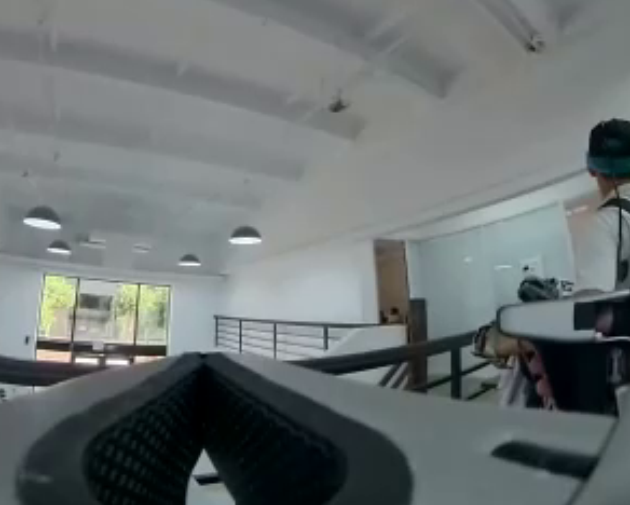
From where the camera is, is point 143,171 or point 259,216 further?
point 259,216

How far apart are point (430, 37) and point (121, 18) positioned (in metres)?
3.23

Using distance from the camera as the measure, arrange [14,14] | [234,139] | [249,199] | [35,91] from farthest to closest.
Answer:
[249,199] > [234,139] > [35,91] > [14,14]

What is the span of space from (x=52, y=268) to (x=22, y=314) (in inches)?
52.88

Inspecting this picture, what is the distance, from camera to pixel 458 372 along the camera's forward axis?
213.1cm

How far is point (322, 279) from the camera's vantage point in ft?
20.09

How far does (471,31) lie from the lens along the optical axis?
301.5cm

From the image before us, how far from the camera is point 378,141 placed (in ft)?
16.18

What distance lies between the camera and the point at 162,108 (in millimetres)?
3733

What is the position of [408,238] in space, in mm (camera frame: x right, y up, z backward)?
(1716, 230, -6219)

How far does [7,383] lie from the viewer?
702 mm

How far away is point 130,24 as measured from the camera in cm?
235.9

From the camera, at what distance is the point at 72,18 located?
80.29 inches

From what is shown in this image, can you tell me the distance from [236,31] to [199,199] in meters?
4.10

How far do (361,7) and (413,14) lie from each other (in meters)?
0.52

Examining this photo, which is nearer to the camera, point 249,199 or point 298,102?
point 298,102

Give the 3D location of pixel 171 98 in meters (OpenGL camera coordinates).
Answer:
(-1.753, 1.980, -3.560)

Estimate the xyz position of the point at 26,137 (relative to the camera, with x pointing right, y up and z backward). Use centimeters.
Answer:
(-440.9, 172.0, -351.5)

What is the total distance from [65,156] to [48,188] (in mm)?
1303

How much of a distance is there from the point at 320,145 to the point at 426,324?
310.4 centimetres

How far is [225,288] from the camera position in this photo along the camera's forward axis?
8501 mm

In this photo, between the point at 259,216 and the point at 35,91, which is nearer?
the point at 35,91

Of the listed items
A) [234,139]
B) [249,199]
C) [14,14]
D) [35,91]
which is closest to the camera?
[14,14]
